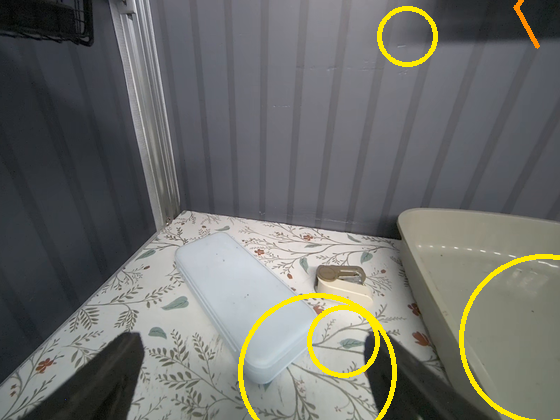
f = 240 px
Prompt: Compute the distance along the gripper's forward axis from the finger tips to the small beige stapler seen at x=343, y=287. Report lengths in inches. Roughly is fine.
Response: about 6 in

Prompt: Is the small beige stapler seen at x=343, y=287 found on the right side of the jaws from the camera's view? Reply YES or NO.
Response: YES

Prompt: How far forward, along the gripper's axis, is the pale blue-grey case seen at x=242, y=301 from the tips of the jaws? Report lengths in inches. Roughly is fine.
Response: about 5 in

